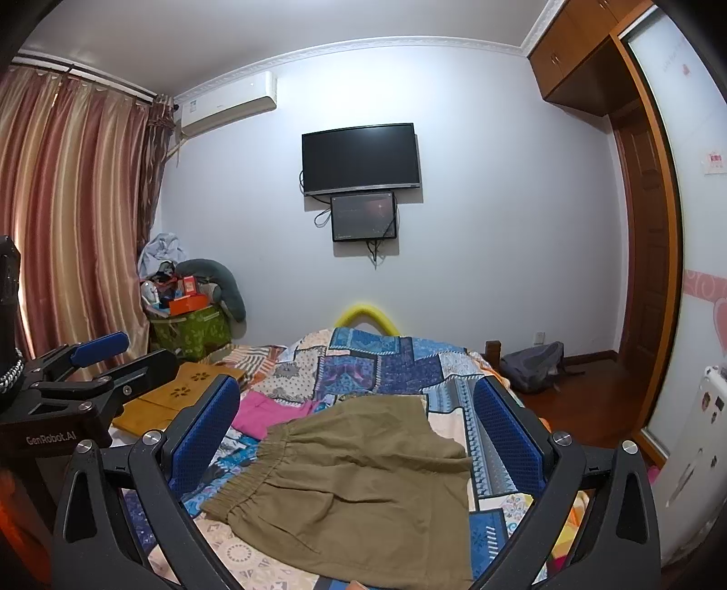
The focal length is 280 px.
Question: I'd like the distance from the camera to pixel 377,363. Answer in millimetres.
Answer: About 936 millimetres

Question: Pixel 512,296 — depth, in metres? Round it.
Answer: About 1.67 metres

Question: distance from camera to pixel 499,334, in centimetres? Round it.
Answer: About 174 centimetres

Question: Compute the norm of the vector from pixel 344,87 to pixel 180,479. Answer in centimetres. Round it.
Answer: About 213 centimetres

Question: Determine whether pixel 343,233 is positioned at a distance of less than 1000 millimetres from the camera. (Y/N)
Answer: N

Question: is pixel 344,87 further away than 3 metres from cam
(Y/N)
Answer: N

